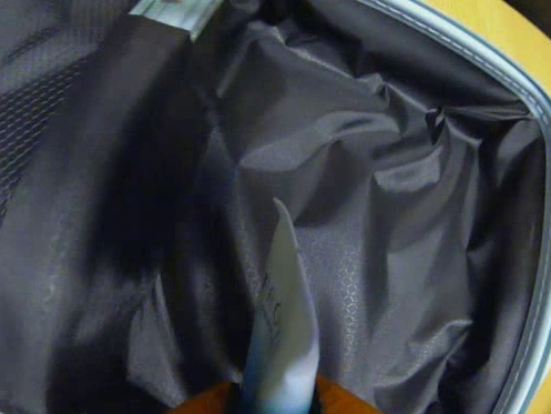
Has the point at (449, 215) got more than 410 millimeters of space between it and the camera? Answer yes or no.
No

is the point at (47, 305) nearer to camera compared to the point at (277, 104)
Answer yes or no.
Yes

Given the point at (78, 221) and the open pale-blue suitcase at (548, 164), return the one closer to the camera. Tell me briefly.
The point at (78, 221) is in front.

